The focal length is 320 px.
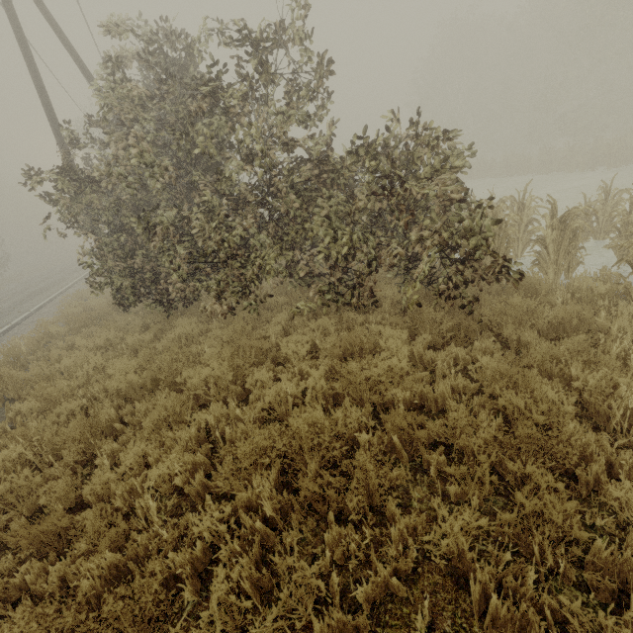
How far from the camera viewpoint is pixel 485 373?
168 inches

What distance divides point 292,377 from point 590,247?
9476 millimetres

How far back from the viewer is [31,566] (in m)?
3.11

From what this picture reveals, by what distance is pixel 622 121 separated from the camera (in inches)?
1111

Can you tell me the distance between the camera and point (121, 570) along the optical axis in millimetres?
2832

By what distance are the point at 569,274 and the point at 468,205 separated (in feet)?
9.40

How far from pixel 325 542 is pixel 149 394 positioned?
451 centimetres

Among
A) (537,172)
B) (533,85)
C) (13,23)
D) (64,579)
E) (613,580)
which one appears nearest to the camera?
(613,580)

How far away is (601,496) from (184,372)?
18.0ft

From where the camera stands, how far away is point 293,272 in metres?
8.11

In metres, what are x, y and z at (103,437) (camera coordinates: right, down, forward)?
(-3.13, 1.78, 4.64)

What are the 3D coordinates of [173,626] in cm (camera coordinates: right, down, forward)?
(-113, 246, 251)

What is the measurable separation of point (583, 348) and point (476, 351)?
4.01ft

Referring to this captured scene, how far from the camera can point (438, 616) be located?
2.23 m

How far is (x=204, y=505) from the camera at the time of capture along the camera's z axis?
11.4 ft

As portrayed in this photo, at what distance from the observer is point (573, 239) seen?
6.46 meters

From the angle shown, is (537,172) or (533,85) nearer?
(537,172)

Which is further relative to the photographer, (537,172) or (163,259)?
(537,172)

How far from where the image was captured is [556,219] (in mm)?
5734

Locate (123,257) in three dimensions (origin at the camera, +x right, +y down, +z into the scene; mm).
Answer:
(-5031, -1531, 8234)

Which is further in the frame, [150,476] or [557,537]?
[150,476]

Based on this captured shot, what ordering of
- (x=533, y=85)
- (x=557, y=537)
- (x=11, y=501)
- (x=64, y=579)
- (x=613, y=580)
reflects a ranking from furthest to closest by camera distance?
(x=533, y=85), (x=11, y=501), (x=64, y=579), (x=557, y=537), (x=613, y=580)

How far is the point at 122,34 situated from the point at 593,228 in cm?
1186
